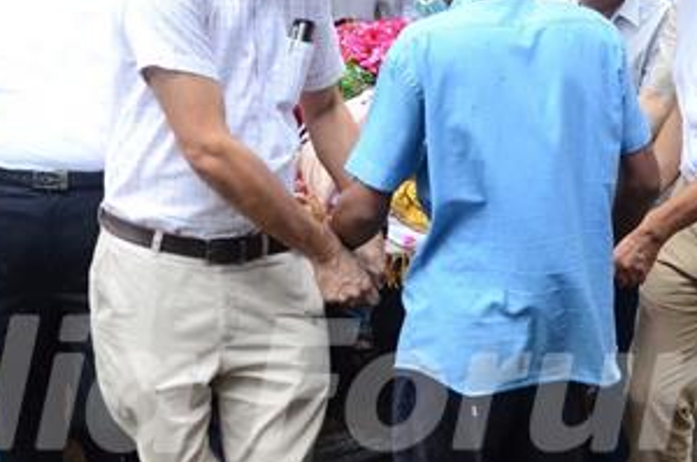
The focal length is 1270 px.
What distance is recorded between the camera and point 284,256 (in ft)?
9.87

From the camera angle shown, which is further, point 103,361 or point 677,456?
point 677,456

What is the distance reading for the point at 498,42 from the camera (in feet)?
9.05

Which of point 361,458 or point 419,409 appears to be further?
point 361,458

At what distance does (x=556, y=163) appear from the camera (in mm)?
2809

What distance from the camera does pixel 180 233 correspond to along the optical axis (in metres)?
2.88

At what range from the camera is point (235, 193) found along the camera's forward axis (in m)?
2.71

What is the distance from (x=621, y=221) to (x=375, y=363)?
122cm

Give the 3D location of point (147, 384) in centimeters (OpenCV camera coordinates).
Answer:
(-46, 35, 291)

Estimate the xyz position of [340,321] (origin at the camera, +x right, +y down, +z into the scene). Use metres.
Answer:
(-0.03, 0.28, 3.96)

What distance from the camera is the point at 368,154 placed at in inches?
113

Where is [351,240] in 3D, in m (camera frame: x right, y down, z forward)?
(0.01, 0.02, 2.96)

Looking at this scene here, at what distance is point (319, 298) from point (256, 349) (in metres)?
0.21

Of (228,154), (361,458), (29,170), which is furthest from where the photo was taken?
(361,458)

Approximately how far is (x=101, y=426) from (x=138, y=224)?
858 mm

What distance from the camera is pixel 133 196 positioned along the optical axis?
2898mm

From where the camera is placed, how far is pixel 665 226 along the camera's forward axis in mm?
3227

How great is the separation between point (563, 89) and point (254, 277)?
0.82 metres

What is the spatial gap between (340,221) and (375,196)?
0.11 m

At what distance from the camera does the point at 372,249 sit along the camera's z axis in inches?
124

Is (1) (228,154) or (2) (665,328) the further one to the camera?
(2) (665,328)

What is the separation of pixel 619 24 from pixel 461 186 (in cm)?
163

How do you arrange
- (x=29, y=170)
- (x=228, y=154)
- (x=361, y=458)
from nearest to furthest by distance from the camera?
(x=228, y=154) → (x=29, y=170) → (x=361, y=458)
